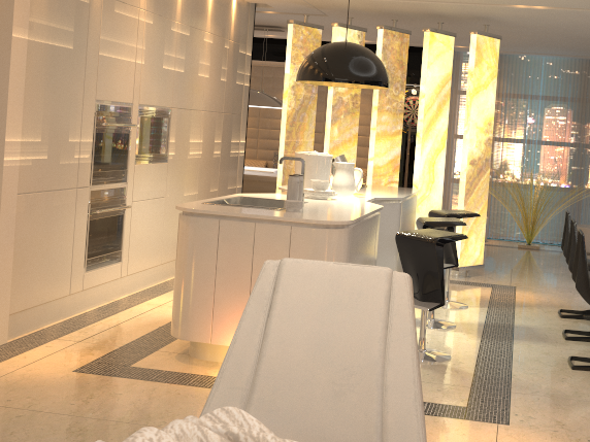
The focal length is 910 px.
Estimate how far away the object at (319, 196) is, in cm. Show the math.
Edges: (304, 196), (334, 195)
True size ≈ 21.2 cm
Apparent size = √((334 - 304)² + (196 - 195)²) = 30 px
Depth = focal length × true size / apparent size = 910 × 21.2 / 30 = 643.1 cm
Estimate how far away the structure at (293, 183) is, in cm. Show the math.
Edges: (291, 156), (299, 210)
True size ≈ 34.8 cm
Apparent size = √((299 - 291)² + (210 - 156)²) = 55 px
Depth = focal length × true size / apparent size = 910 × 34.8 / 55 = 575.8 cm
